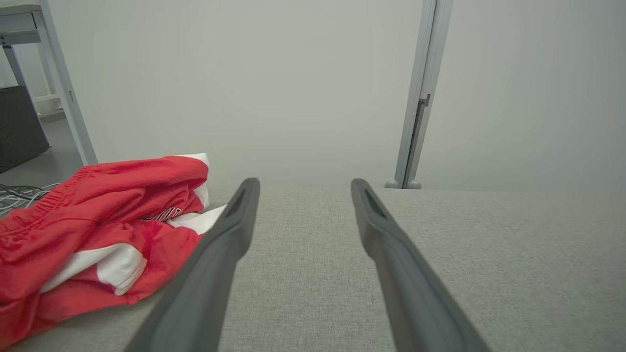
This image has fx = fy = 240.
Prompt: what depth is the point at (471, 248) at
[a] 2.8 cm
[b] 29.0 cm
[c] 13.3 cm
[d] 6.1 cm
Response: b

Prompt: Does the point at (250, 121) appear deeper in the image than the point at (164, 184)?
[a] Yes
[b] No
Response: a

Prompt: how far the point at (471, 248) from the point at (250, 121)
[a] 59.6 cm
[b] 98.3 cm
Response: a

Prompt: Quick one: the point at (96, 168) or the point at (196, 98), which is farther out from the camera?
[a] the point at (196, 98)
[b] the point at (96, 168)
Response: a

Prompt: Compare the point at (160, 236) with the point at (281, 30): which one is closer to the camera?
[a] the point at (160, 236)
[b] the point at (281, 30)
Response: a

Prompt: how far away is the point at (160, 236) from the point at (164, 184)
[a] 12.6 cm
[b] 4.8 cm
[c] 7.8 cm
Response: c

